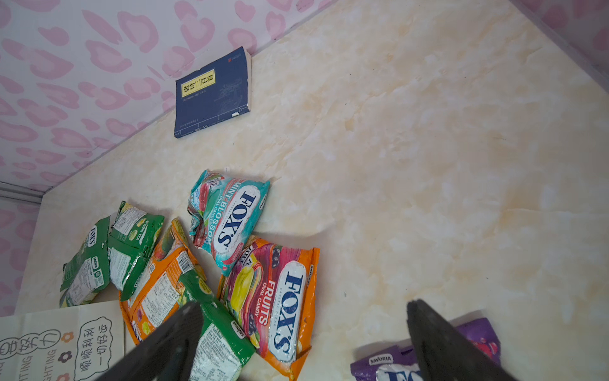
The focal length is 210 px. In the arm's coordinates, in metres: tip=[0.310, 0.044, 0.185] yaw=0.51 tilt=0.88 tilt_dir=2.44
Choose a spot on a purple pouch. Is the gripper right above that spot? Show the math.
Purple pouch: pixel (479, 332)
Going straight down, the gripper lands at: (359, 286)
Offset right in the picture: about 0.104 m
Offset up in the picture: about -0.033 m
Picture right, in the arm's axes = (cos(yaw), sin(yaw)) = (cos(0.51), sin(0.51)) = (0.873, 0.488)
Picture up, in the arm's axes = (-sin(yaw), cos(yaw)) = (-0.488, 0.873)
Move = offset right * picture right + offset up * picture up = 0.104 * (0.873, 0.488) + (-0.033) * (-0.488, 0.873) = (0.107, 0.022) m
New position = tip + move = (0.310, 0.044) + (0.107, 0.022) = (0.417, 0.066) m
Distance to move = sqrt(0.107^2 + 0.022^2) = 0.109 m
Lined up (within 0.02 m)? 0.109 >= 0.02, so no
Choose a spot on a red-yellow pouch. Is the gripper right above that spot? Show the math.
Red-yellow pouch: pixel (267, 290)
Going straight down, the gripper lands at: (359, 286)
Offset right in the picture: about -0.100 m
Offset up in the picture: about -0.003 m
Picture right, in the arm's axes = (cos(yaw), sin(yaw)) = (cos(0.51), sin(0.51)) = (0.873, 0.488)
Picture up, in the arm's axes = (-sin(yaw), cos(yaw)) = (-0.488, 0.873)
Move = offset right * picture right + offset up * picture up = -0.100 * (0.873, 0.488) + (-0.003) * (-0.488, 0.873) = (-0.086, -0.051) m
New position = tip + move = (0.310, 0.044) + (-0.086, -0.051) = (0.224, -0.007) m
Distance to move = sqrt((-0.086)^2 + (-0.051)^2) = 0.100 m
Lined up (within 0.02 m)? 0.100 >= 0.02, so no
